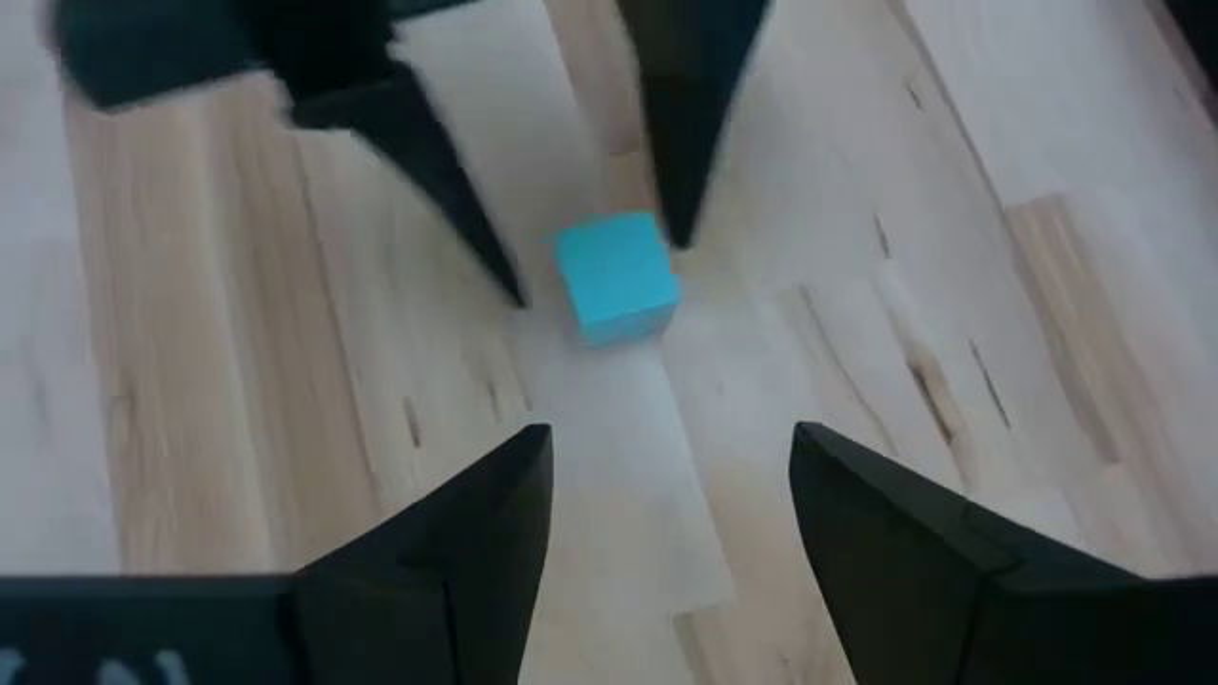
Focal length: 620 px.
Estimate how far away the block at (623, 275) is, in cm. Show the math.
True size ≈ 3.0 cm
Opposite edges: (568, 294), (669, 261)
Size in pixels = sqrt((669 - 568)^2 + (294 - 261)^2) = 106 px
Distance = focal length * true size / size in pixels = 620 * 3.0 / 106 = 17.5 cm
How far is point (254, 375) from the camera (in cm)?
19.8
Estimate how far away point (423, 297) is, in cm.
20.5
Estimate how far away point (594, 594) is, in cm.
18.3
